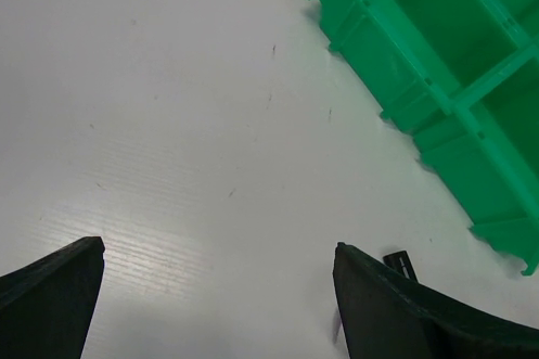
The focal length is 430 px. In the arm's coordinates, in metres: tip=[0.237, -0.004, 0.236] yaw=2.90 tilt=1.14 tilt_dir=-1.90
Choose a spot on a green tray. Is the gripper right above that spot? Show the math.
Green tray: at (458, 29)
Spot straight below the gripper: (174, 286)
Error right in the image ≈ 0.274 m
Error up in the image ≈ 0.259 m
Image right, in the arm's axes = (cos(yaw), sin(yaw)) = (cos(2.90), sin(2.90)) = (-0.971, 0.239)
Image up, in the arm's axes = (-sin(yaw), cos(yaw)) = (-0.239, -0.971)
Move = error right * image right + error up * image up = 0.274 * (-0.971, 0.239) + 0.259 * (-0.239, -0.971) = (-0.328, -0.186) m
Goal = tip + move = (0.237, -0.004) + (-0.328, -0.186) = (-0.091, -0.190) m
Distance to move = sqrt((-0.328)^2 + (-0.186)^2) = 0.377 m
Lined up (within 0.02 m)? 0.377 >= 0.02, so no
